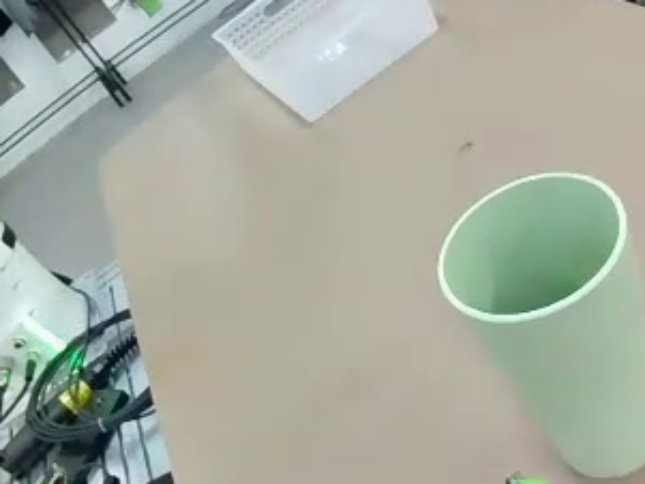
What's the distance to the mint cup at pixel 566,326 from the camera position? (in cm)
31.2
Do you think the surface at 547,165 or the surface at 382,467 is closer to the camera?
surface at 382,467
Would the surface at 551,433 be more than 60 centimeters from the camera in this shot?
no
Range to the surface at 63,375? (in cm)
99.4
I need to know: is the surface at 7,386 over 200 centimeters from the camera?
no
